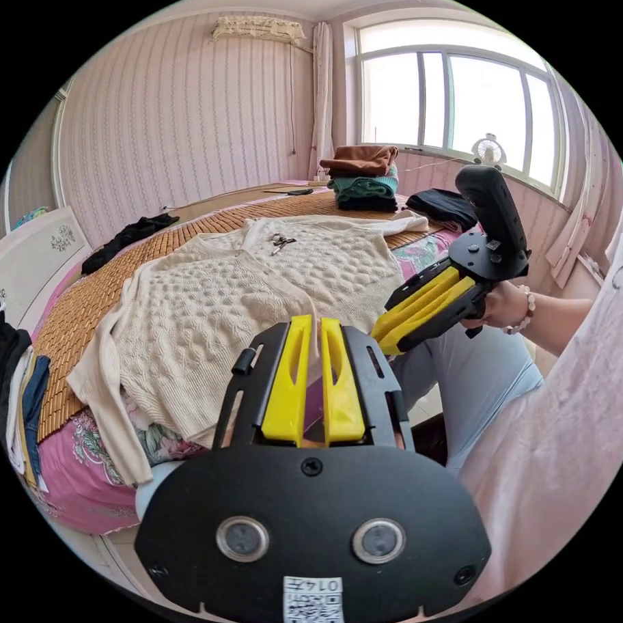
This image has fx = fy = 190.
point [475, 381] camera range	26.2cm
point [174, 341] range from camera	24.4cm
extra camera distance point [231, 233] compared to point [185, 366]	40.7cm
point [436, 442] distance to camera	34.2cm
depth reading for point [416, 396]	52.9cm
